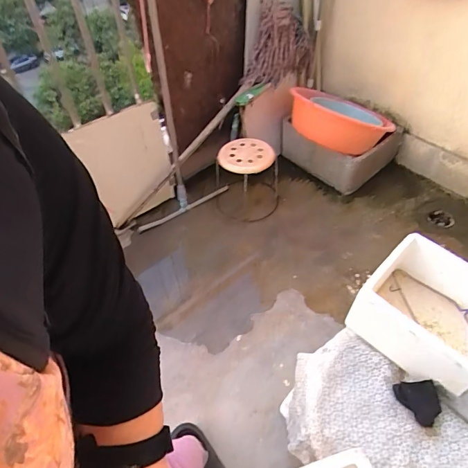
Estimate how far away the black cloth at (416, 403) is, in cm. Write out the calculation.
Opposite edges: (394, 396), (438, 396)
Real span ≈ 11.5 cm
Apparent span = 438 − 394 = 44 px
Focal length ≈ 390 px
Distance = focal length × real span / apparent span = 390 × 11.5 / 44 = 101.9 cm
